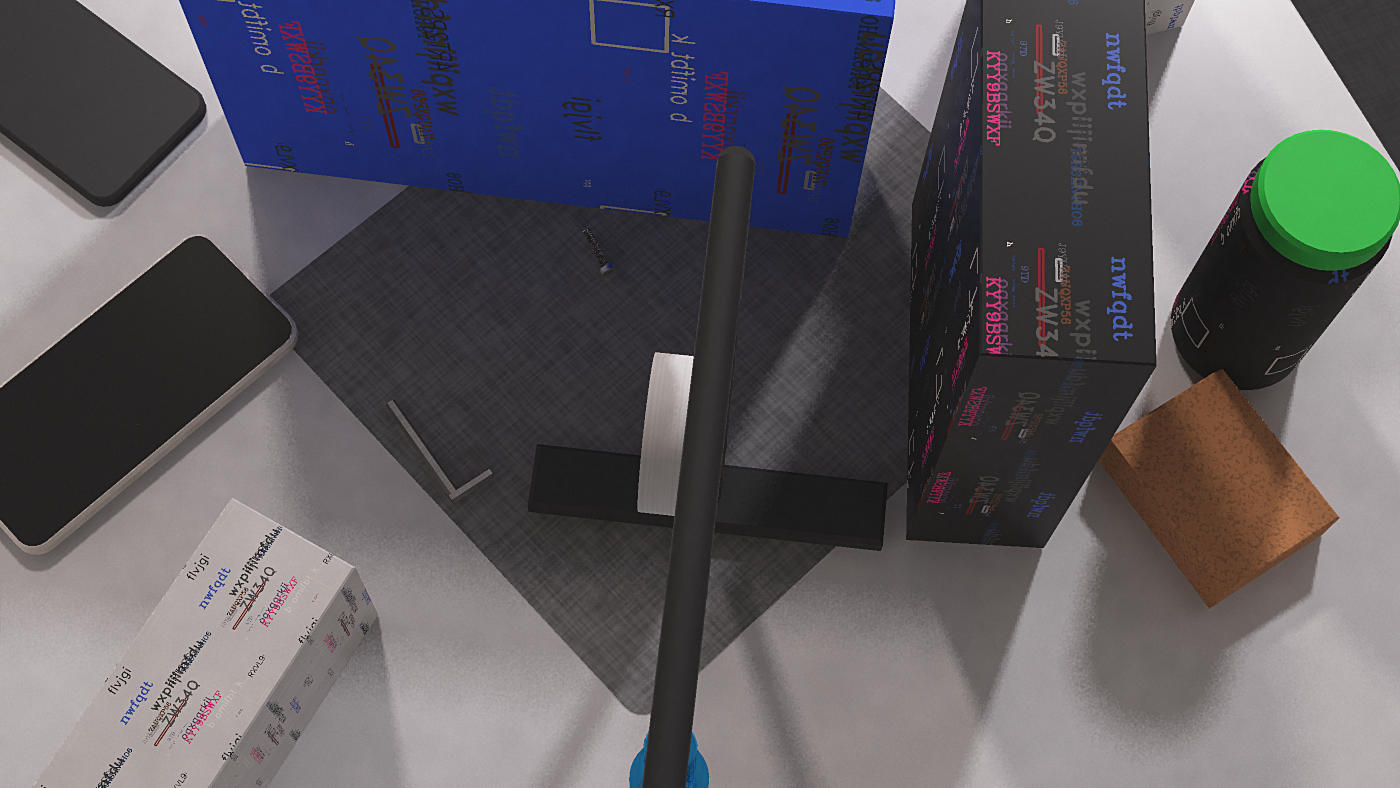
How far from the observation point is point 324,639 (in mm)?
824

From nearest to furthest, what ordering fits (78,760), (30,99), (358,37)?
(78,760) < (358,37) < (30,99)

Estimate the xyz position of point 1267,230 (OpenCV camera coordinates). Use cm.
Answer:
(23.1, -6.7, 81.0)

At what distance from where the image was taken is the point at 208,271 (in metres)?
0.93

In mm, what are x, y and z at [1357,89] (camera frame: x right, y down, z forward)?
(593, -275, 1795)

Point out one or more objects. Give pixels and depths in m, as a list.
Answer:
- hex key [432, 460]: 0.904 m
- bolt [599, 254]: 0.943 m

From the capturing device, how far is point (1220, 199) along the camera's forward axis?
0.97m

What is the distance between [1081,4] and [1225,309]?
183 mm

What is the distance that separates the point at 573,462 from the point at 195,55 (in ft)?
0.95

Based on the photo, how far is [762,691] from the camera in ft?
2.87

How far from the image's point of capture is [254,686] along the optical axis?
2.605 ft

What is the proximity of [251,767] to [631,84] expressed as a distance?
0.33 m

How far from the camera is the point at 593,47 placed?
2.695 ft

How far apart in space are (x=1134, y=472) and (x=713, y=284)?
365 mm

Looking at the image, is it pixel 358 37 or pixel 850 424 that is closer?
pixel 358 37

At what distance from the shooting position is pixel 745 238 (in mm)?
593

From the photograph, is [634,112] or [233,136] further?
[233,136]

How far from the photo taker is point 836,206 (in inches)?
36.45
